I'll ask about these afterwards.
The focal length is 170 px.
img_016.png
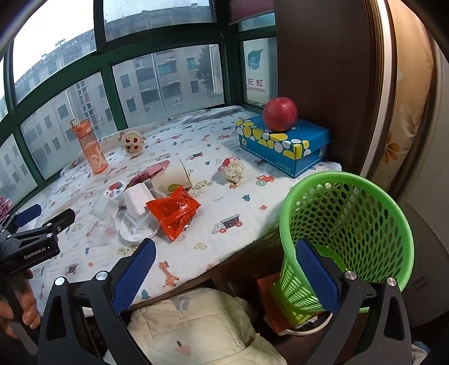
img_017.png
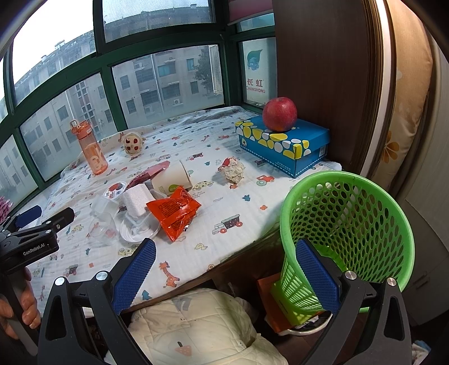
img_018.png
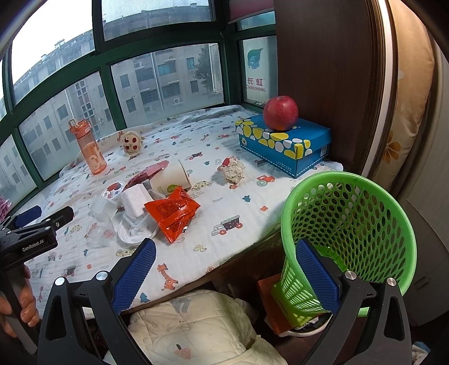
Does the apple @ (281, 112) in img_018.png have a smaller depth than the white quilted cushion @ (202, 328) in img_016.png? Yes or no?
No.

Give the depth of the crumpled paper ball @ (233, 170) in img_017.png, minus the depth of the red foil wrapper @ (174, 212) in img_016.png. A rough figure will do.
0.08 metres.

